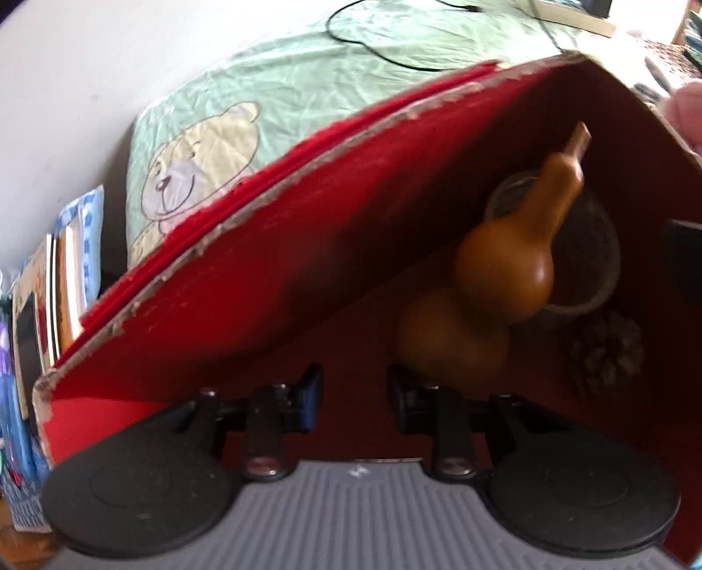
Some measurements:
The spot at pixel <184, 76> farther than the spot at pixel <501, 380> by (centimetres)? 15.6
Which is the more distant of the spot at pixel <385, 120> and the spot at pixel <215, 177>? spot at pixel <215, 177>
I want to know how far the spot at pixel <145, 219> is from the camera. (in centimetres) 26.5
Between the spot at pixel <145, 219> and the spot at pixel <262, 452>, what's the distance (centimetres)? 29.8
